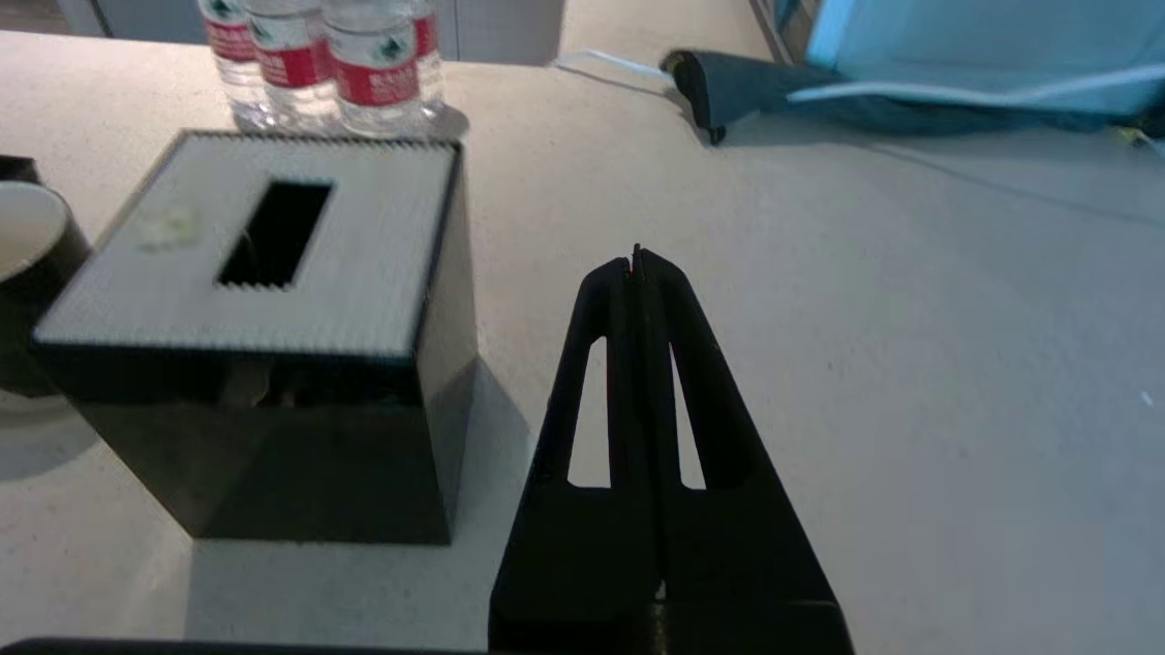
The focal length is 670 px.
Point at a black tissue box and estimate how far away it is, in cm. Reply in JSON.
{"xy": [256, 330], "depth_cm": 22.3}
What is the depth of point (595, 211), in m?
0.522
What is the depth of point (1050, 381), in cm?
42.0
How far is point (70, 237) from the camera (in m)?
0.346
